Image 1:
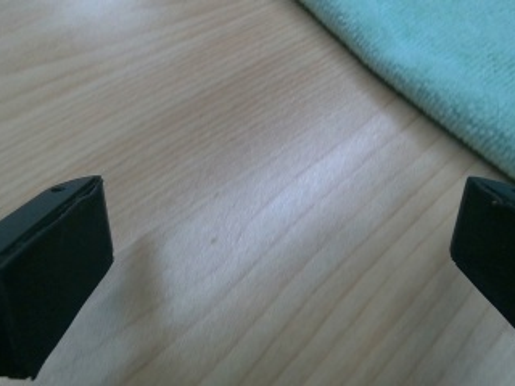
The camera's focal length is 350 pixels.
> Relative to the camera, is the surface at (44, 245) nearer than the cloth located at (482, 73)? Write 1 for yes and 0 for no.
1
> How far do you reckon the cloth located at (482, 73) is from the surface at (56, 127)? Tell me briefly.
About 15.8 centimetres apart.
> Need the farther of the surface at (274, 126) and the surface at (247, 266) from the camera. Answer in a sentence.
The surface at (274, 126) is more distant.
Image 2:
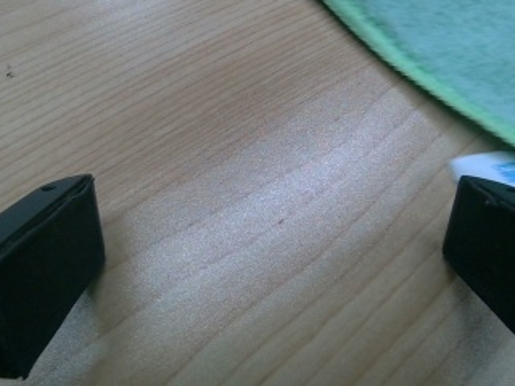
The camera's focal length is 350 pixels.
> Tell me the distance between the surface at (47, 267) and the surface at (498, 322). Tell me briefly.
Straight line: 10.6 centimetres.
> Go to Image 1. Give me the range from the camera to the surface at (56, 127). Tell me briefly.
12.6 centimetres or so.
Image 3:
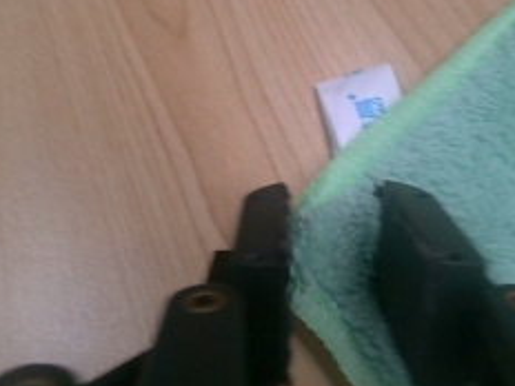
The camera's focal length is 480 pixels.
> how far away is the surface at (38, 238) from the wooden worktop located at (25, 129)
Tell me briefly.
Just about 3.2 centimetres.
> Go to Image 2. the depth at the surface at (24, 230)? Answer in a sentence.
The surface at (24, 230) sits about 6.0 centimetres away.
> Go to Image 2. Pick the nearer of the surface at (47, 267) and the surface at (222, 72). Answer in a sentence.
The surface at (47, 267) is the nearer one.
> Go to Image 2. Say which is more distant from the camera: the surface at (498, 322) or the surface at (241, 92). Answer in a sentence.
The surface at (241, 92) is further.
